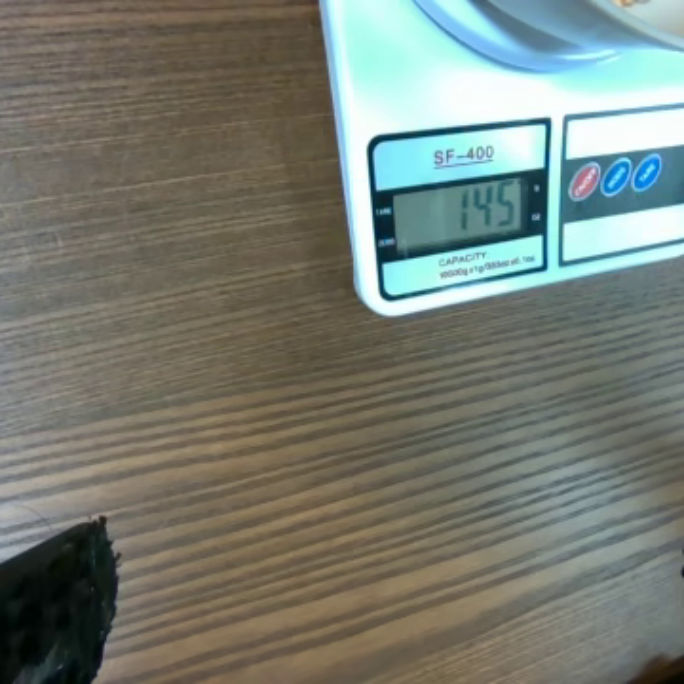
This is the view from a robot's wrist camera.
<question>Does the hand have to go higher or lower in its camera image to point at the scale near (x=525, y=141)?</question>
<answer>Up, in its own frame.</answer>
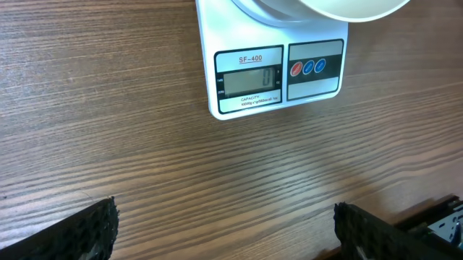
<question>Does the hand have to go higher or lower in its camera image to point at the scale near (x=273, y=53)?</question>
<answer>Up, in its own frame.</answer>
